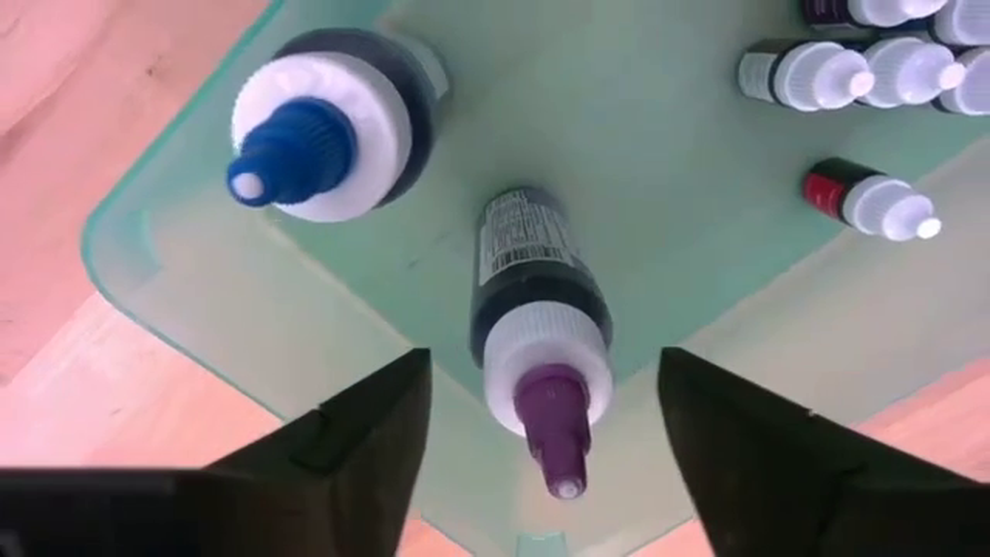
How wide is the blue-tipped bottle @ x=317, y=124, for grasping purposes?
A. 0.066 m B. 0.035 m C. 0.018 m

B. 0.035 m

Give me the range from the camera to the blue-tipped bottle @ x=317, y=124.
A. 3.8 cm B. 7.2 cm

B. 7.2 cm

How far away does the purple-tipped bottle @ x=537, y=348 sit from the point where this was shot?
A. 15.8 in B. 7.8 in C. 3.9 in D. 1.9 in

C. 3.9 in

